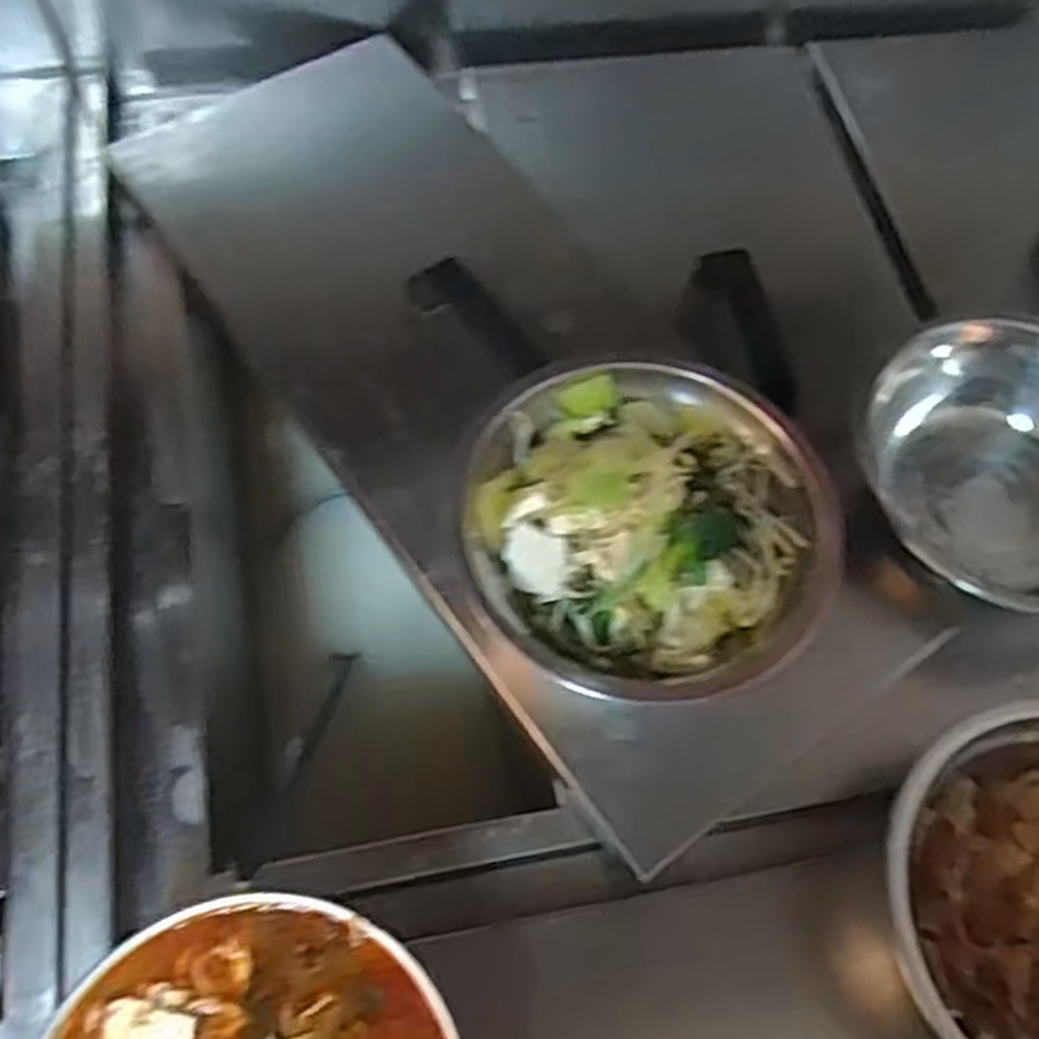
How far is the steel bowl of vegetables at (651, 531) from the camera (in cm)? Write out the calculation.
Edges: (458, 531), (843, 531)
Physical span ≈ 20.4 cm
Span in pixels = 843 - 458 = 385 px
Focal length ≈ 990 px
Distance from the camera = focal length × physical span / span in pixels = 990 × 20.4 / 385 = 52.5 cm
